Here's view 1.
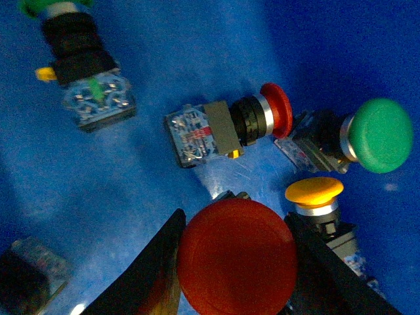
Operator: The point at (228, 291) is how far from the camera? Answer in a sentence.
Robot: From where the picture was taken, the point at (228, 291) is about 7.8cm away.
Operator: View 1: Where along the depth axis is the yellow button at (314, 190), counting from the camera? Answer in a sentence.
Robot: The photo places the yellow button at (314, 190) at a depth of 17.0cm.
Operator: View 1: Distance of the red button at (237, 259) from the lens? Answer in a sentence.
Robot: The scene depth at the red button at (237, 259) is 7.9cm.
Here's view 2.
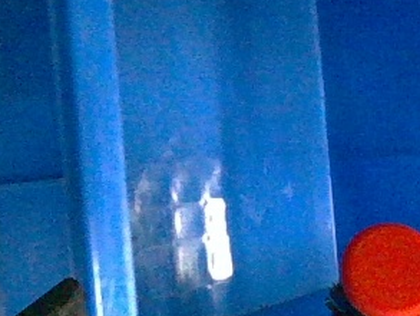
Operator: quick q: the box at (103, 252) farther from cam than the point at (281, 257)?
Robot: No
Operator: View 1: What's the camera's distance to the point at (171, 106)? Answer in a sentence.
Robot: From where the picture was taken, the point at (171, 106) is about 17.5cm away.
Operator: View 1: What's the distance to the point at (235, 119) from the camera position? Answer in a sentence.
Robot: Measured from the camera, the point at (235, 119) is 15.8cm away.
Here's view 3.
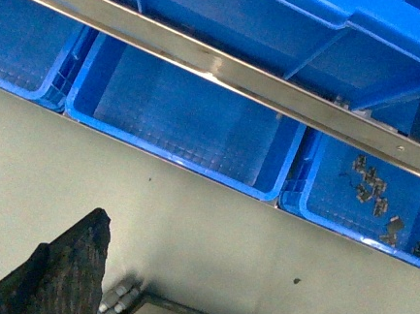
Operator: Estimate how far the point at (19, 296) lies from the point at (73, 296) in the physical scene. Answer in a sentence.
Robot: The point at (19, 296) lies at a distance from the point at (73, 296) of about 1.3cm.
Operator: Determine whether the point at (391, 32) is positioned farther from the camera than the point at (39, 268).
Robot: Yes
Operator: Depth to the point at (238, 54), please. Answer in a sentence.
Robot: Relative to the camera, the point at (238, 54) sits at a depth of 31.8cm.
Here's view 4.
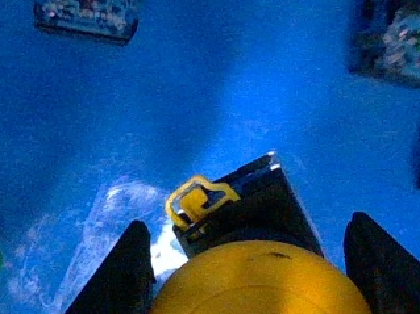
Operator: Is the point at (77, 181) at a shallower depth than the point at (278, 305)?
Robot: No
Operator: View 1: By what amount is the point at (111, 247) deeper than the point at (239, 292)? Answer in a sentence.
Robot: The difference in camera distance, the point at (111, 247) minus the point at (239, 292), is 8.3cm.
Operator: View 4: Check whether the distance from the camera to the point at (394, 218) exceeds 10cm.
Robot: Yes
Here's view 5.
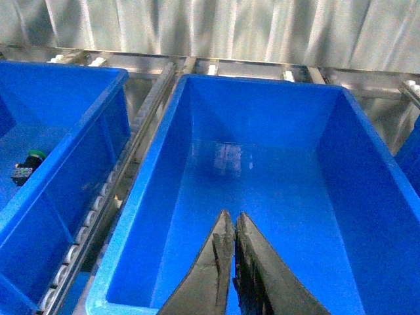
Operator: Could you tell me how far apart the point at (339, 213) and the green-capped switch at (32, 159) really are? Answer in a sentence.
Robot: The distance from the point at (339, 213) to the green-capped switch at (32, 159) is 66.2cm.
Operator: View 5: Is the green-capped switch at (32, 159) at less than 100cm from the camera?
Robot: Yes
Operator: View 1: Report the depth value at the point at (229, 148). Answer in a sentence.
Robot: The depth of the point at (229, 148) is 15.3cm.
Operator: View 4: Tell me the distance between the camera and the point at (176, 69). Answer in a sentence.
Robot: The distance from the camera to the point at (176, 69) is 20.5cm.
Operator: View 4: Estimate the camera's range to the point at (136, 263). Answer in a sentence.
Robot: Seen from the camera, the point at (136, 263) lies at a depth of 8.9cm.
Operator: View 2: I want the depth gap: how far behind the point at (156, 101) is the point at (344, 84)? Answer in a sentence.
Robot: Subtracting the depth of the point at (156, 101) from that of the point at (344, 84) gives 8.7cm.
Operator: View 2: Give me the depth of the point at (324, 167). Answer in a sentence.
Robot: The point at (324, 167) is at a depth of 52.6cm.
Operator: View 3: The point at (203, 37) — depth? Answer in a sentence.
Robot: The z-distance from the camera to the point at (203, 37) is 31.5cm.
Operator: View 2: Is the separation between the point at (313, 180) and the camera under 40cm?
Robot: No
